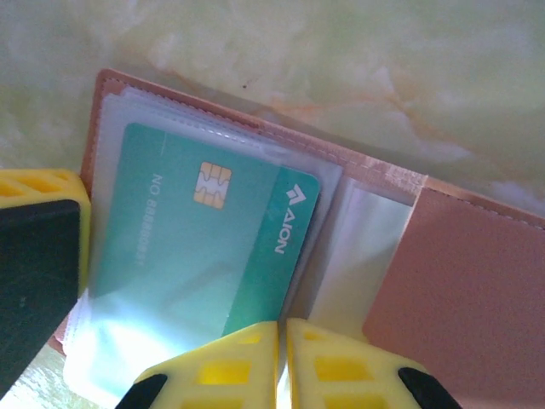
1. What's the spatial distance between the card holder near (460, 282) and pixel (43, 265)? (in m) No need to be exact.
0.10 meters
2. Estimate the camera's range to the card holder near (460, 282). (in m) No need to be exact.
0.08 meters
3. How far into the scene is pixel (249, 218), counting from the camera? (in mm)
90 millimeters
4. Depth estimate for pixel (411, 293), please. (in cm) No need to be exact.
8 centimeters
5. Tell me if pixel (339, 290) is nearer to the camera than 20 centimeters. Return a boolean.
True
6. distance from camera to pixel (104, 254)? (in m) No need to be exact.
0.10 meters
